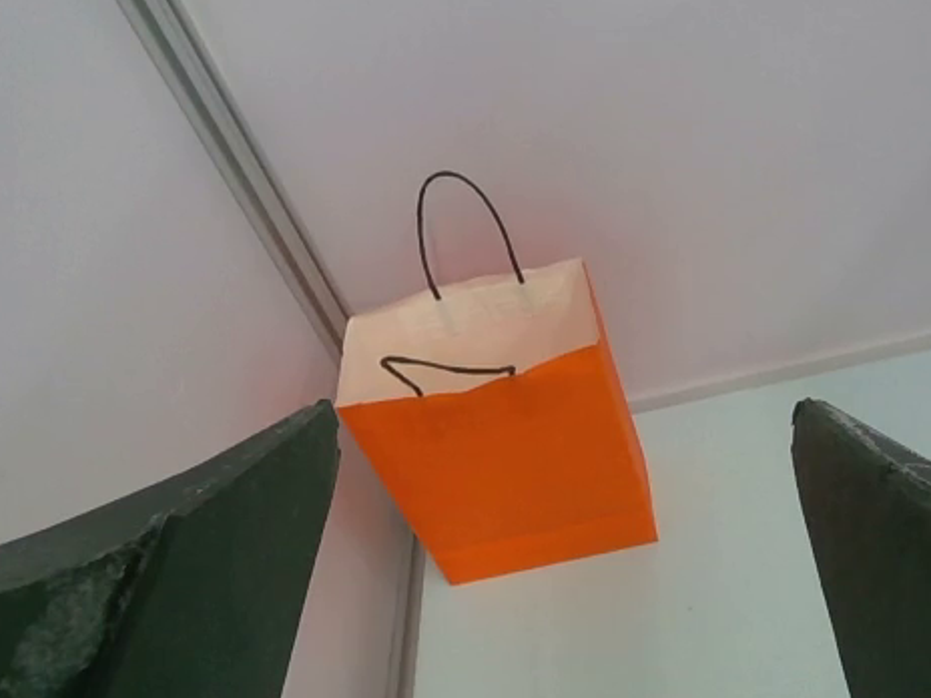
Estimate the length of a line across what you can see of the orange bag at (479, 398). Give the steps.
True span ~ 36.0 cm
Edges: (418, 198), (531, 566)
Span in the image = sqrt((531 - 418)**2 + (566 - 198)**2) = 385 px
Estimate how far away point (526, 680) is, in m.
0.669
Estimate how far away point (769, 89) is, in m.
0.672
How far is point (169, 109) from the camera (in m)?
0.606
